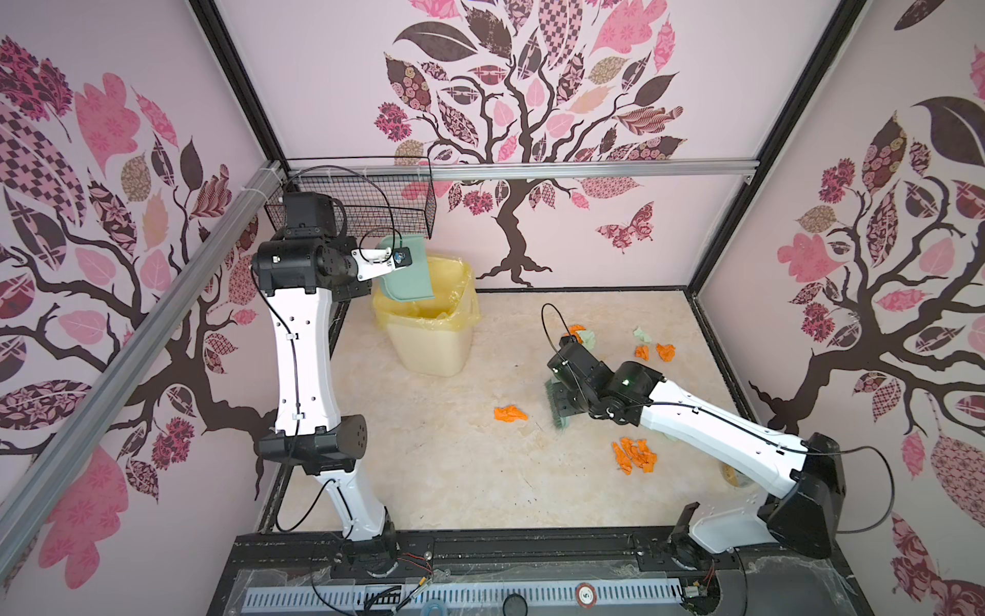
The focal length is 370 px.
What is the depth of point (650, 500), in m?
0.827
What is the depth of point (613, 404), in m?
0.525
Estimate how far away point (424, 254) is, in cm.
83.4
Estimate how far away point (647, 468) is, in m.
0.864
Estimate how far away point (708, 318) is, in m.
1.219
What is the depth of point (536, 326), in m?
1.140
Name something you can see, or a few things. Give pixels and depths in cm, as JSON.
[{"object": "black base rail", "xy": [647, 553], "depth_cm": 75.1}, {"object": "orange scrap pile", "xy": [628, 454], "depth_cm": 87.7}, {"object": "cream trash bin", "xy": [425, 349], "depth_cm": 94.5}]
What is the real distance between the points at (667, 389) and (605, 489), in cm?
42.9
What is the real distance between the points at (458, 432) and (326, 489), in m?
0.400
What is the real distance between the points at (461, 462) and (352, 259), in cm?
53.5
